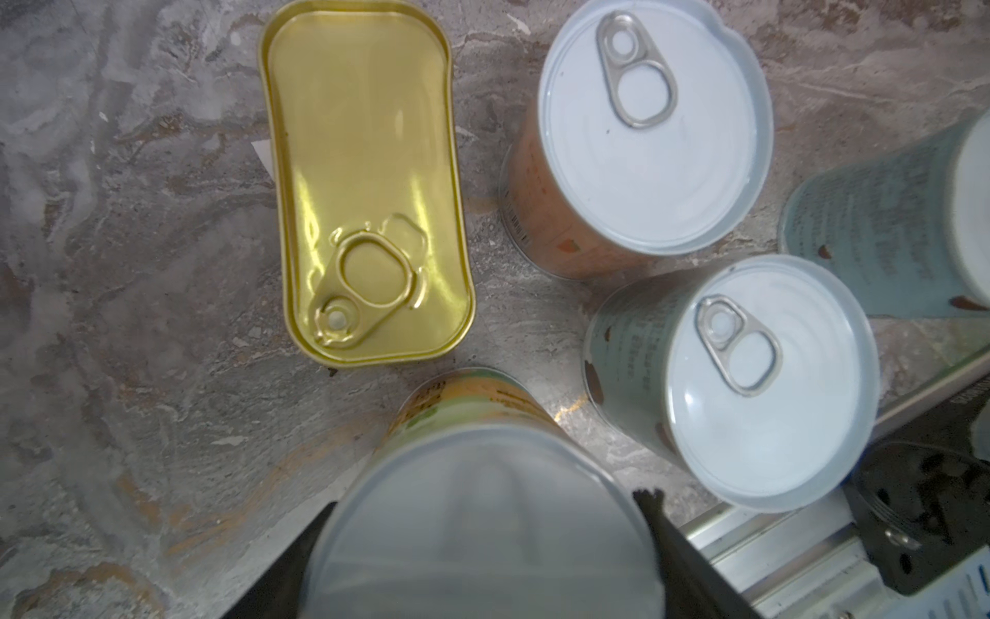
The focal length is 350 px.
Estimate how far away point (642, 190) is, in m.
0.103
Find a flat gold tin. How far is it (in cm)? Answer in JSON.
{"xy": [369, 177], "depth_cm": 10.5}
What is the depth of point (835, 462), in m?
0.113
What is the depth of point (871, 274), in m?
0.144
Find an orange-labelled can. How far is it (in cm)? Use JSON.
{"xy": [648, 128], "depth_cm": 10.3}
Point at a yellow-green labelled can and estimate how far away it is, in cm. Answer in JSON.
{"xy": [471, 418], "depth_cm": 7.7}
